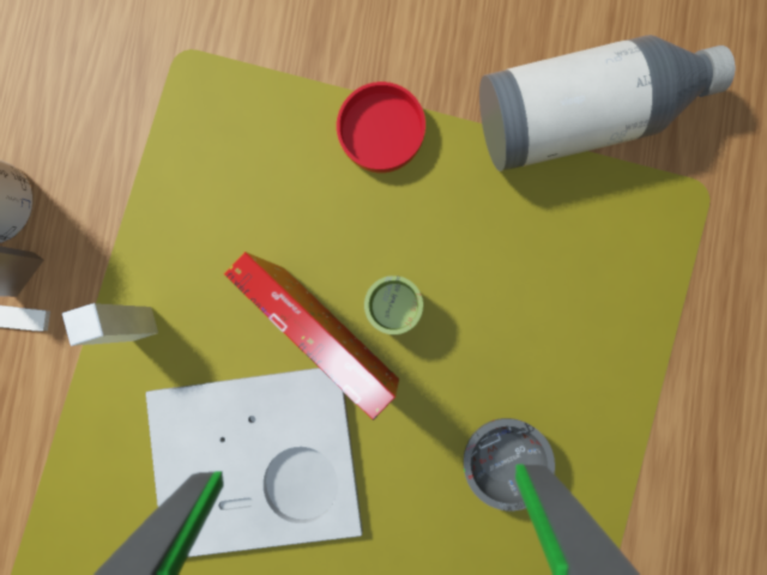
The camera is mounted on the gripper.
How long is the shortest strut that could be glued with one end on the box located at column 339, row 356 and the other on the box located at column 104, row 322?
0.09m
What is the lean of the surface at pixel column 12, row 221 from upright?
0 degrees
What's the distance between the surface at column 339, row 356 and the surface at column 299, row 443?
0.12m
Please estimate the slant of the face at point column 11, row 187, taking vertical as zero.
0 degrees
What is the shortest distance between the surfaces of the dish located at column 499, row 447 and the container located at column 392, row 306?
0.08m
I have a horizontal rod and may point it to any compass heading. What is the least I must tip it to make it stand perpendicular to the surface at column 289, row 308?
89 degrees
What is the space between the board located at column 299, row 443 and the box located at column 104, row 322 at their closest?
0.04m
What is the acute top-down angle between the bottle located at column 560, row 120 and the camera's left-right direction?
13 degrees
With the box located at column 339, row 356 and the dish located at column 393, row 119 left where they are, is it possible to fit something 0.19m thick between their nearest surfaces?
no
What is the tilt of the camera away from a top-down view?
5 degrees
